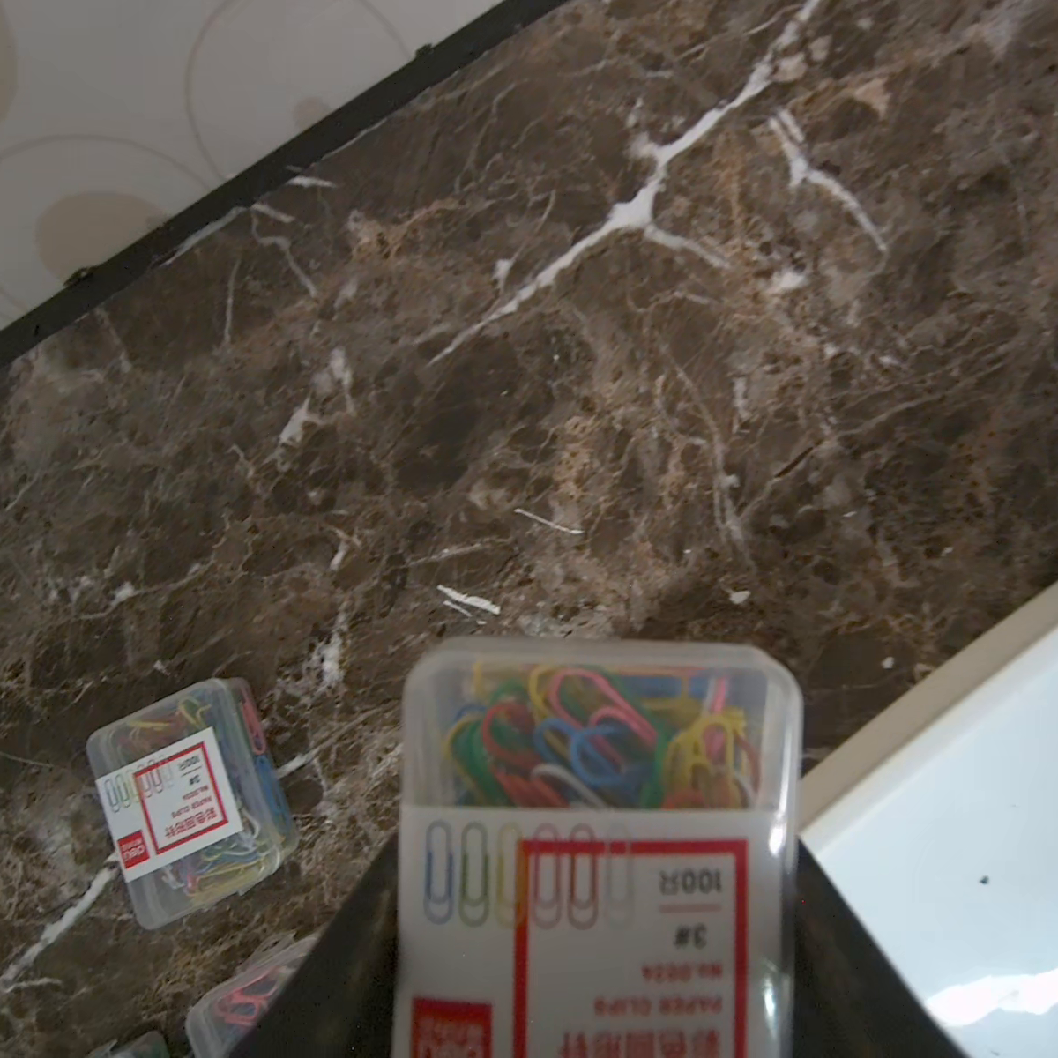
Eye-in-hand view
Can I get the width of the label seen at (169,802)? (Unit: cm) About 4.6 centimetres
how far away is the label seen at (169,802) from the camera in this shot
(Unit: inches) About 8.1 inches
